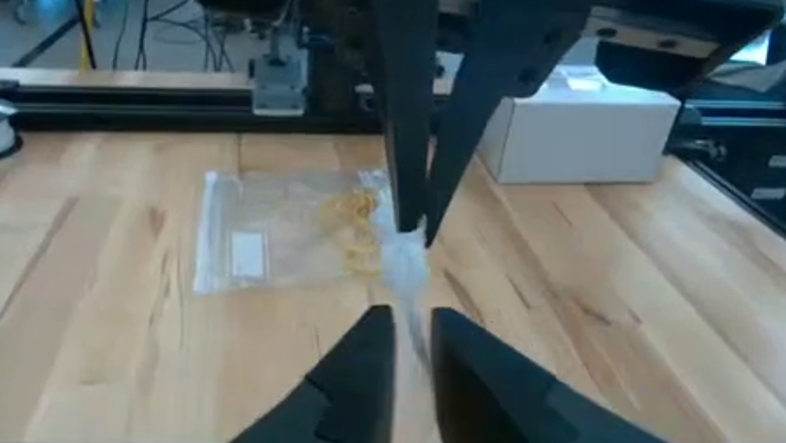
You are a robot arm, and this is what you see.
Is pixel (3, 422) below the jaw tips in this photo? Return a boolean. True
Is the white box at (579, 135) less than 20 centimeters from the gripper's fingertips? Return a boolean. False
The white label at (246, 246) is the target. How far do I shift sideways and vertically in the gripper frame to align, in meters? 0.095 left / 0.087 down
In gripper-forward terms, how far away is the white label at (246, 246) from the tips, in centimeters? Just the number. 27.8
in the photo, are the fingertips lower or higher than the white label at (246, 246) Lower
